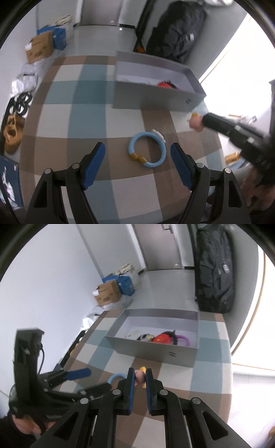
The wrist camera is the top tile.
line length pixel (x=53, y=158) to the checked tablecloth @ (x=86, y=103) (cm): 11
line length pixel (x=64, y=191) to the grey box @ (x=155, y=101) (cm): 20
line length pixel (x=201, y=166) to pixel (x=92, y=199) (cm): 14
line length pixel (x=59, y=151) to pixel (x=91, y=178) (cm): 9
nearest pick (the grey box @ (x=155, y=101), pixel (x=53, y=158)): pixel (x=53, y=158)
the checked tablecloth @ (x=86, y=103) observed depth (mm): 170
